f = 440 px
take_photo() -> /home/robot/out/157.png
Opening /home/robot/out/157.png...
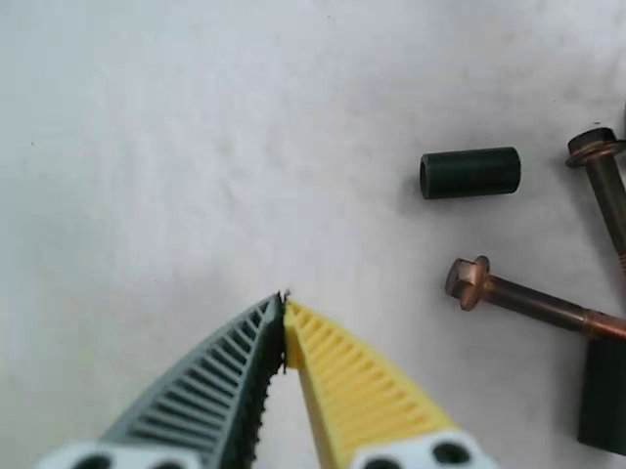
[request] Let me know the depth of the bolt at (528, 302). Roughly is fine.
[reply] The distance between the lens and the bolt at (528, 302) is 0.17 meters.
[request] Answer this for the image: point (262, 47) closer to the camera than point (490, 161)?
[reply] Nope.
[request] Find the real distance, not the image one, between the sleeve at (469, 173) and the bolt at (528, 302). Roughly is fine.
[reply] The distance of the sleeve at (469, 173) from the bolt at (528, 302) is about 0.05 meters.
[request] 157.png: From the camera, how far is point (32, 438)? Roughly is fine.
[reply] The camera is separated from point (32, 438) by 0.19 meters.
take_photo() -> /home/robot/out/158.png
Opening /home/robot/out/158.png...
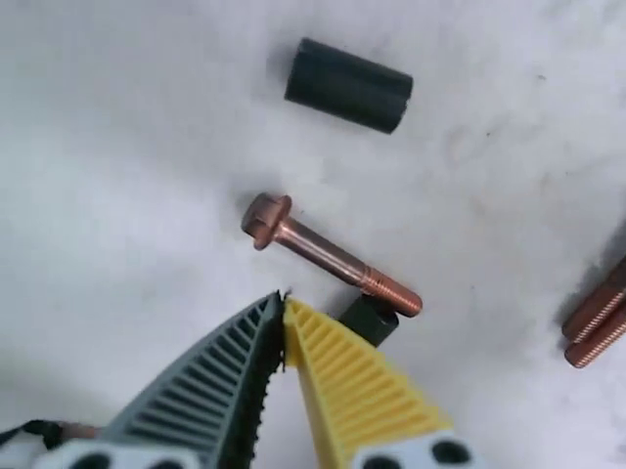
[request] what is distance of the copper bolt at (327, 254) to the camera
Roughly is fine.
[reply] The z-distance from the camera to the copper bolt at (327, 254) is 0.16 meters.
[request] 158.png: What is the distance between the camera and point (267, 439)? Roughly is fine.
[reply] The range from the camera to point (267, 439) is 0.21 meters.
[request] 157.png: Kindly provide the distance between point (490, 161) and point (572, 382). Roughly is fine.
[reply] Between point (490, 161) and point (572, 382), the distance is 0.09 meters.
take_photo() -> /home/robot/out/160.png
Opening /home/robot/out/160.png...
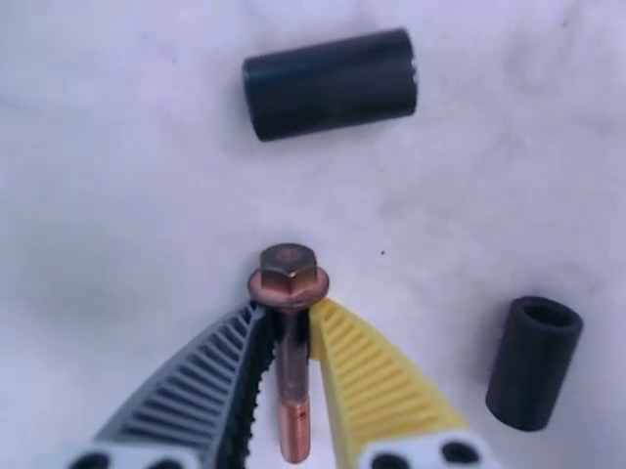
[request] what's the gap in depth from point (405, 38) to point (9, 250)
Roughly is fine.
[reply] Relative to point (405, 38), point (9, 250) is further back by 0.03 meters.
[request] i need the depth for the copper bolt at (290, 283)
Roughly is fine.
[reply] The depth of the copper bolt at (290, 283) is 0.11 meters.
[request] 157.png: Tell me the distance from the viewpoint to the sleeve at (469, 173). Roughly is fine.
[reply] The estimated depth of the sleeve at (469, 173) from the camera is 0.17 meters.
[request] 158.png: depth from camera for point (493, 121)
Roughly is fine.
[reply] Point (493, 121) is at a depth of 0.15 meters.
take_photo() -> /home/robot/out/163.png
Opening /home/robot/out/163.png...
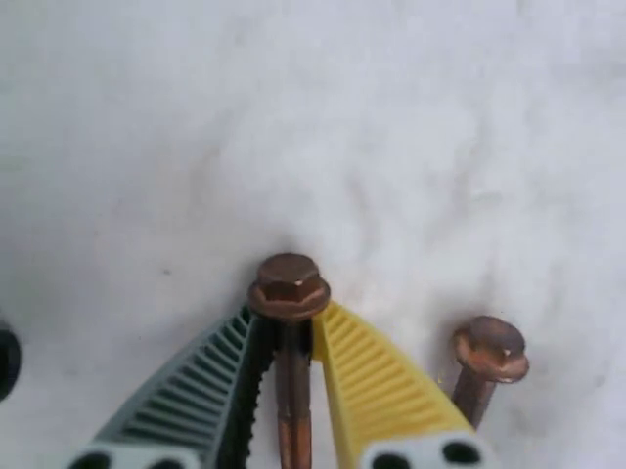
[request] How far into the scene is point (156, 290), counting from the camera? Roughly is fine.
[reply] From the viewpoint of this photo, point (156, 290) is 0.13 meters away.
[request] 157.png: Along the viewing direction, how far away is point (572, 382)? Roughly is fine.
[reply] The z-distance from the camera to point (572, 382) is 0.17 meters.
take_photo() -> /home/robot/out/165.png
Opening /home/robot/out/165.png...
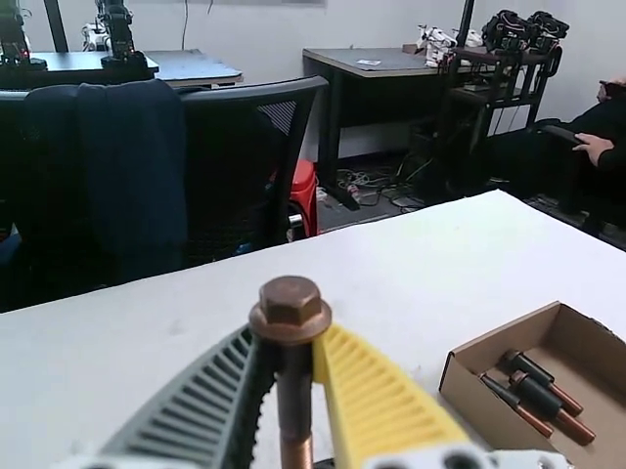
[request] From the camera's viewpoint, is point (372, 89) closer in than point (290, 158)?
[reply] Nope.
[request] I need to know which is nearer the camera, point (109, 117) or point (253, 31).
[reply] Of point (109, 117) and point (253, 31), the lower depth value goes to point (109, 117).
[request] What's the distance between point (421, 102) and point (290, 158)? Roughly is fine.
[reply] Point (421, 102) and point (290, 158) are 2.24 meters apart.
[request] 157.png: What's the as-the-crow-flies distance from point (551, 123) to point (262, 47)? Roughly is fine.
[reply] The segment joining point (551, 123) and point (262, 47) has a length of 0.14 meters.
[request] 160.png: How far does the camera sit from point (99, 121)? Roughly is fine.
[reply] From the lens, point (99, 121) is about 0.11 meters away.
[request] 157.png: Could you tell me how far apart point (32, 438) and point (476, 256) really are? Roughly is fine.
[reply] Taking depth into account, point (32, 438) and point (476, 256) are 0.20 meters apart.
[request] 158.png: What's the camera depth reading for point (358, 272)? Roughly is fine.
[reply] In camera coordinates, point (358, 272) has a depth of 0.16 meters.
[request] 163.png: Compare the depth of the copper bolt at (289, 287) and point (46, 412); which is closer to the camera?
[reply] When the copper bolt at (289, 287) and point (46, 412) are compared by distance to the camera, the closer is the copper bolt at (289, 287).
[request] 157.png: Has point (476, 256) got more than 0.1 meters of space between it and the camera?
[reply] Yep.
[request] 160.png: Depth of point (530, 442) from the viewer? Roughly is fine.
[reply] From where the picture was taken, point (530, 442) is about 0.15 meters away.
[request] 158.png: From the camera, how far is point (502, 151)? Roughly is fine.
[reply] Judging by eye, point (502, 151) is 0.15 meters from the camera.
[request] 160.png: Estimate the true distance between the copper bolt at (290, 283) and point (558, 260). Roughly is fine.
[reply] The 3D distance between the copper bolt at (290, 283) and point (558, 260) comes to 0.08 meters.
